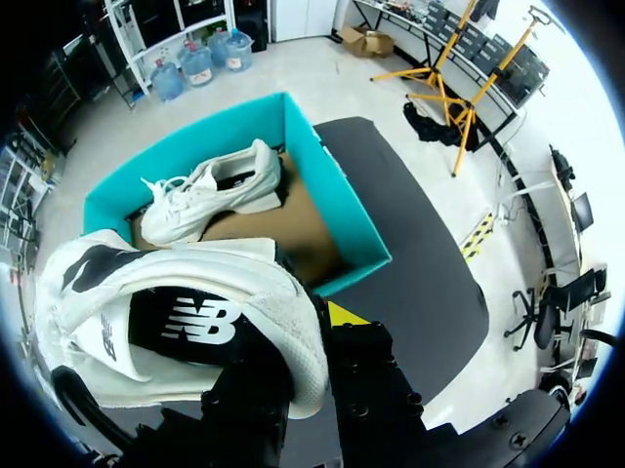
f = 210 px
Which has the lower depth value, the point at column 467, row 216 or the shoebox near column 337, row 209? shoebox near column 337, row 209
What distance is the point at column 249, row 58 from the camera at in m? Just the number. 1.600
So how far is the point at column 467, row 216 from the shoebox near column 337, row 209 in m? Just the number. 1.613
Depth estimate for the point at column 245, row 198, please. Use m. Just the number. 0.308
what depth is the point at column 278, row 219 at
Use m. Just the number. 0.365
